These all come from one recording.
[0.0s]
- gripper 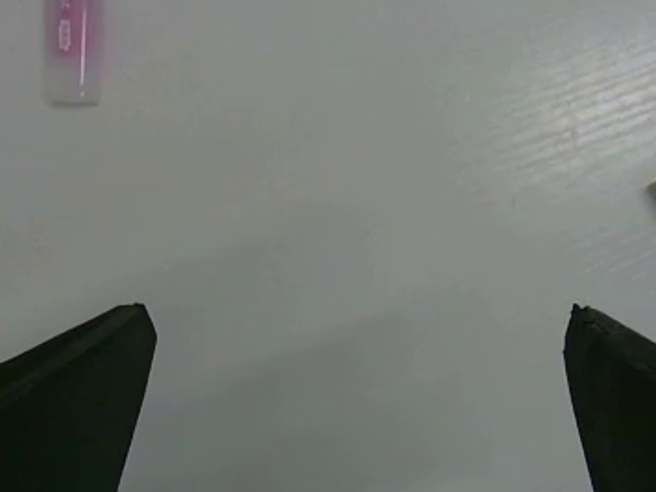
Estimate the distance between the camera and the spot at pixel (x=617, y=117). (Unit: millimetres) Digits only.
292

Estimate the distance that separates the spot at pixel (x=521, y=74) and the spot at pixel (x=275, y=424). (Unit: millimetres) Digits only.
184

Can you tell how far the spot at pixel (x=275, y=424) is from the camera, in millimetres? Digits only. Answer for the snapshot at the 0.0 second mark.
322

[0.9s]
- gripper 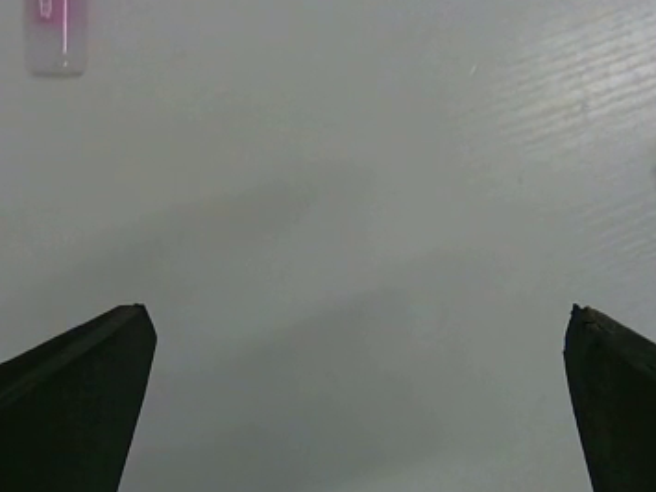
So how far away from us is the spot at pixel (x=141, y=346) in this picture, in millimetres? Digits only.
151

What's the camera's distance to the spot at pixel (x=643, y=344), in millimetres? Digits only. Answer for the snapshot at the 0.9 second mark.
114

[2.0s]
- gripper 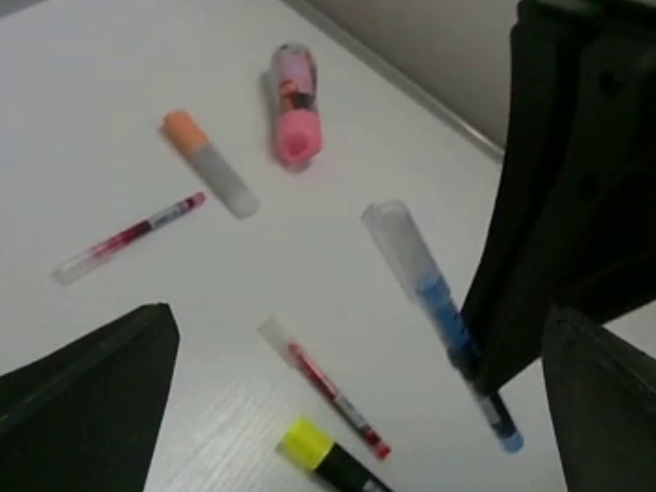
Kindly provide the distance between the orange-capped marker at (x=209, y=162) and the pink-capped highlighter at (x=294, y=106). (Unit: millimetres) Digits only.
104

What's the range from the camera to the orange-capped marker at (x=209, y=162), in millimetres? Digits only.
648

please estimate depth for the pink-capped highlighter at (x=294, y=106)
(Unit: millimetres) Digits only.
694

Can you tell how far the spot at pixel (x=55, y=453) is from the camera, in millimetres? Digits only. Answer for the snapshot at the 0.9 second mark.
113

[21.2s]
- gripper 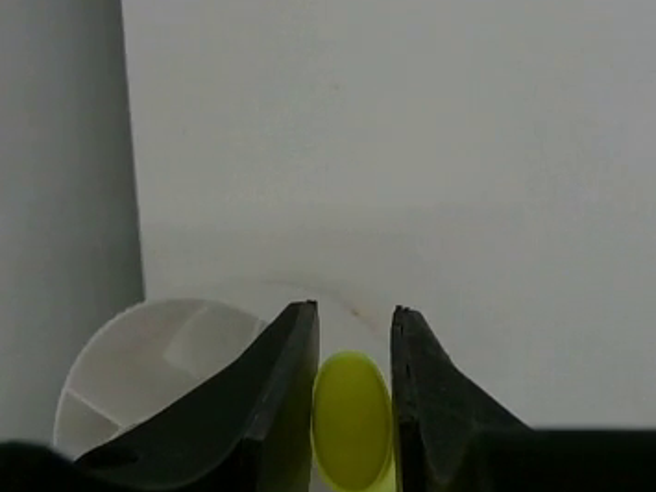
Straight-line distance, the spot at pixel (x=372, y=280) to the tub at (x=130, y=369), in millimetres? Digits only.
123

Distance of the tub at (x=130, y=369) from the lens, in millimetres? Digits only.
348

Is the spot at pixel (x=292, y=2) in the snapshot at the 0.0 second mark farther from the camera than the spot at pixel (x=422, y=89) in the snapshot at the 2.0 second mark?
nope

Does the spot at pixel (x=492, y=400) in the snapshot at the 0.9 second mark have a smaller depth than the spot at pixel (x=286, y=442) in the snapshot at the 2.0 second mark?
yep

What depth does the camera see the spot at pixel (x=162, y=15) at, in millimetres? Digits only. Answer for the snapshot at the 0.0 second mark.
318

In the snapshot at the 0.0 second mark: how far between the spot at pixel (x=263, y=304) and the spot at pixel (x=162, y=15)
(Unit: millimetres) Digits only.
133

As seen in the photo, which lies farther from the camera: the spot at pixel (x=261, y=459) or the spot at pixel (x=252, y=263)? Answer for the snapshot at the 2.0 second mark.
spot at pixel (x=252, y=263)

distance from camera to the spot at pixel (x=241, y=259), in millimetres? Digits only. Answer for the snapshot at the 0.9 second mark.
308

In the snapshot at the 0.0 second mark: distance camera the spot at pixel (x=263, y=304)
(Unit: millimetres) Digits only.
320

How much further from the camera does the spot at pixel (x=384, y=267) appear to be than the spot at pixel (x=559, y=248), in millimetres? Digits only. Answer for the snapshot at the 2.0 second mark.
436

